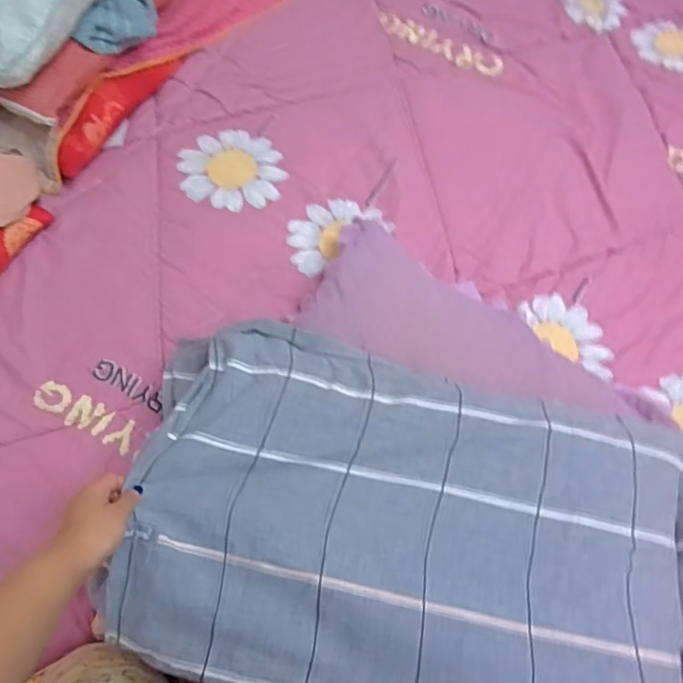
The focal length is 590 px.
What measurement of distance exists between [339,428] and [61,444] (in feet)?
1.38

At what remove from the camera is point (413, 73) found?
114.4 centimetres

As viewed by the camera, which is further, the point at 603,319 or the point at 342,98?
the point at 342,98

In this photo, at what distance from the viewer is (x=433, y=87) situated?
3.696 feet

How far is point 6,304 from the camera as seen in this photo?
2.757 feet

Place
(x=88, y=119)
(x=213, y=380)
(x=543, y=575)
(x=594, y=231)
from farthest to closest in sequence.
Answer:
(x=594, y=231) → (x=88, y=119) → (x=213, y=380) → (x=543, y=575)

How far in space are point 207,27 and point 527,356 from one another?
2.721 ft

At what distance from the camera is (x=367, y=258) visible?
0.82 m

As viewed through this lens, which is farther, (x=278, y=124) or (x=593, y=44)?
(x=593, y=44)

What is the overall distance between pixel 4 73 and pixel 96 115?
0.551 ft

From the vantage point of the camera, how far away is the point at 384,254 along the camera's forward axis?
83.9 centimetres

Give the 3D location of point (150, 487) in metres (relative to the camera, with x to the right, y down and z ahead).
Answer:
(-0.193, 0.148, 0.568)

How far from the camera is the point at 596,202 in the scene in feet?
3.49

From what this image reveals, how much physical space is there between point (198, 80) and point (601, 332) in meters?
0.81

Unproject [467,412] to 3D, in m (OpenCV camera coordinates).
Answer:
(0.136, 0.080, 0.652)

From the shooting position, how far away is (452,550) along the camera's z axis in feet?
1.89

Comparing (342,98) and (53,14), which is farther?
(342,98)

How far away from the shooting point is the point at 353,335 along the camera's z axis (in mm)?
735

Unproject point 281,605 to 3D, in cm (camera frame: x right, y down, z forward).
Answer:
(-5.9, 25.5, 54.5)

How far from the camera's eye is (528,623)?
544 mm

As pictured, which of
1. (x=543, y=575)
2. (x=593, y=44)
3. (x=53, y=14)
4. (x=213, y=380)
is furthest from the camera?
(x=593, y=44)

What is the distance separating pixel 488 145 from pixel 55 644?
102.1 centimetres

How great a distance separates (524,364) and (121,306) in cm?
57.9
